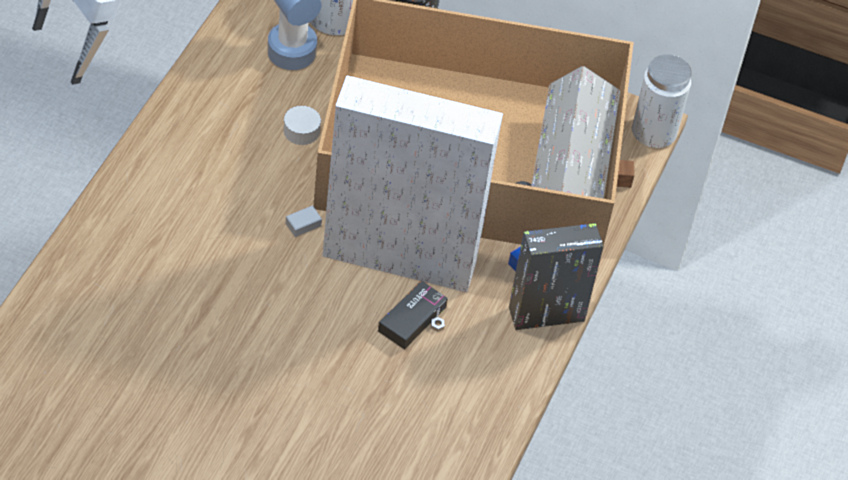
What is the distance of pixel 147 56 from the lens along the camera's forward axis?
4.236 meters

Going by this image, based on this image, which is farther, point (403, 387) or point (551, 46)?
point (551, 46)

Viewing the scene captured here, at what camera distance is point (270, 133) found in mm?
3111

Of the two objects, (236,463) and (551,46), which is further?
(551,46)

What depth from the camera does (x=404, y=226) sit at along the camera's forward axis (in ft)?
9.490

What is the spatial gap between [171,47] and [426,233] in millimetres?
1493

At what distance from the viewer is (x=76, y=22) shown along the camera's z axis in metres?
4.274

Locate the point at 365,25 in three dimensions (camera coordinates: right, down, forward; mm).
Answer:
(-84, -307, 3165)

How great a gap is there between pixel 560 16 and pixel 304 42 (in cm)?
65.3

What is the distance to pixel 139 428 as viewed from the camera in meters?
2.788

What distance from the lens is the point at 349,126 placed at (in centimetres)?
276.8

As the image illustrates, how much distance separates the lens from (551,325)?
2945 millimetres

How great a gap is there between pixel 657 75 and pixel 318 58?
0.500 meters

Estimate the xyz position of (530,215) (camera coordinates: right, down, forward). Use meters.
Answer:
(0.143, -0.033, 2.977)

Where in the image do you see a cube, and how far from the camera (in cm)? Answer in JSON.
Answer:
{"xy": [625, 174], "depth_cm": 308.7}

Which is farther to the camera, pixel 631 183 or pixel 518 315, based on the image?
pixel 631 183

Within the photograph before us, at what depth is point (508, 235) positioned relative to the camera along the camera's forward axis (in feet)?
9.896

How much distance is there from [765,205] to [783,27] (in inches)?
13.45
